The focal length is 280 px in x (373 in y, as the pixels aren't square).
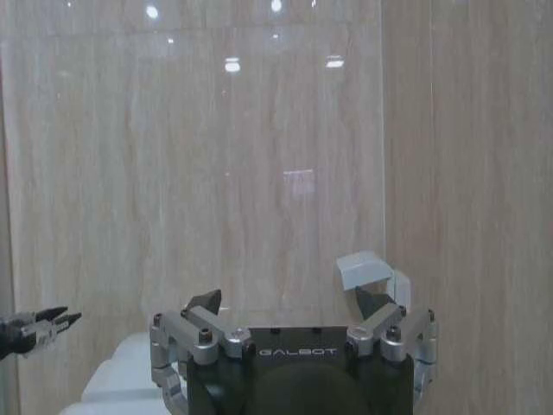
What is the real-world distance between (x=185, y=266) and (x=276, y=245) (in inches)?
9.96

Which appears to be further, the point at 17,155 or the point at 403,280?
the point at 17,155

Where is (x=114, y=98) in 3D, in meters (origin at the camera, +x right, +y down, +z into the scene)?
(-0.461, -0.238, 0.780)

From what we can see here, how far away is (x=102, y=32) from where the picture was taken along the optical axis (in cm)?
77.9

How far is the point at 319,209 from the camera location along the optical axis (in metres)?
0.76

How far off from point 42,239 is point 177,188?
15.28 inches

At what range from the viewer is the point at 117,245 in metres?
0.77

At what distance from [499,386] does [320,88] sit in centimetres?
61.7

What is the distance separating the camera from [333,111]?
76.8 centimetres

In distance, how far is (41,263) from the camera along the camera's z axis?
76.4 cm

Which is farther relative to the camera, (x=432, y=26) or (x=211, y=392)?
(x=432, y=26)

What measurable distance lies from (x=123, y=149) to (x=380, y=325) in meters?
0.82

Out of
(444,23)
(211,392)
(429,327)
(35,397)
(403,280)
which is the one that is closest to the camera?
(211,392)

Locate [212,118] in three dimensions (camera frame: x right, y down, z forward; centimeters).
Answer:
(-18.3, -19.3, 77.7)

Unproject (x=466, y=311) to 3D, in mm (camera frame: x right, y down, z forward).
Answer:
(287, 115, 422)

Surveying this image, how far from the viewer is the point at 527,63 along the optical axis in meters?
0.32

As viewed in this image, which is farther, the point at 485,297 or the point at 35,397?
the point at 35,397

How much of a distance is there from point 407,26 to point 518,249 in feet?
1.46

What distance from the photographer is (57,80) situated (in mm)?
781

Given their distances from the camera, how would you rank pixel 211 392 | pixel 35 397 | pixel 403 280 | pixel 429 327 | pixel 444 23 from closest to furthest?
pixel 211 392 < pixel 429 327 < pixel 444 23 < pixel 403 280 < pixel 35 397

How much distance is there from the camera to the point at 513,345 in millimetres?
333

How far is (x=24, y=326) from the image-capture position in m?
0.44

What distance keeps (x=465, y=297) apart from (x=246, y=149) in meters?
0.56
